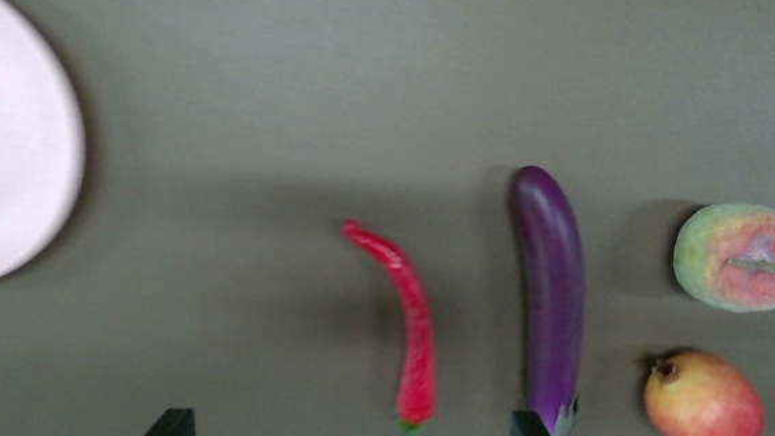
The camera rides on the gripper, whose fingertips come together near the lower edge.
Prompt: In tool terms, how much left/right and up/down until the tool tip points at the fruit seen at (735, 249)? Answer in a sentence.
Response: To aim the arm at the fruit seen at (735, 249), jog it 24.1 centimeters to the right and 2.6 centimeters up.

Prompt: How far in front of the tool tip does the fruit seen at (735, 249) sit along the gripper's pointing direction, ignoring sideways offset? Answer in a sentence.
Response: To be level with the fruit seen at (735, 249), the gripper must still advance 19.0 centimeters.

Prompt: how do i move the hand so it points straight at the plate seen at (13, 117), left/right and up/down
Answer in a sentence.
Response: The lateral and vertical move bringing the gripper in line with the plate is 22.3 centimeters to the left and 11.1 centimeters up.

Prompt: In the left-right direction, how far is the eggplant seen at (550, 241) from the fingers? Answer in a sentence.
Response: The side-to-side move that centers the gripper on the eggplant is 12.0 centimeters to the right.

Prompt: Tool tip moves 31 centimeters along its heading. Still short of the eggplant afterwards? Answer yes or no.
Response: no

Prompt: 7.9 centimeters forward along the gripper axis — would that still leave it short of the plate? Answer yes or no.
Response: yes

